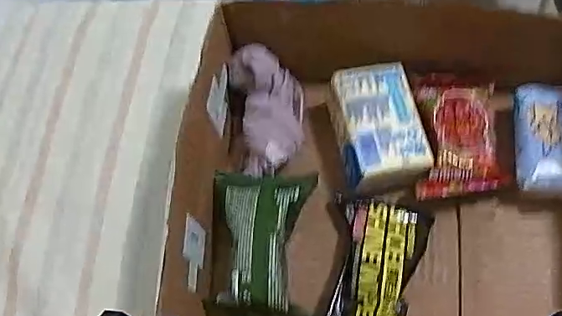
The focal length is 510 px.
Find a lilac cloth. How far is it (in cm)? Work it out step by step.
Location: (267, 110)
Edges: (259, 44), (278, 170)
Size in pixels = sqrt((278 - 259)^2 + (170 - 44)^2) = 127 px
Physical size: about 10.4 cm
Distance = focal length * physical size / size in pixels = 510 * 10.4 / 127 = 41.8 cm
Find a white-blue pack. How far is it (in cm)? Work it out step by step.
Location: (382, 124)
Edges: (366, 66), (395, 189)
Size in pixels = sqrt((395 - 366)^2 + (189 - 66)^2) = 126 px
Physical size: about 10.3 cm
Distance = focal length * physical size / size in pixels = 510 * 10.3 / 126 = 41.7 cm
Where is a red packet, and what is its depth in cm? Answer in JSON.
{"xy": [460, 135], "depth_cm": 41.0}
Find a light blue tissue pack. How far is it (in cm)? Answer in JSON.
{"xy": [554, 139], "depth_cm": 41.3}
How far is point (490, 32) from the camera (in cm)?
39.5
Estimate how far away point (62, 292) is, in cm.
39.5
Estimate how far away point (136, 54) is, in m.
0.49
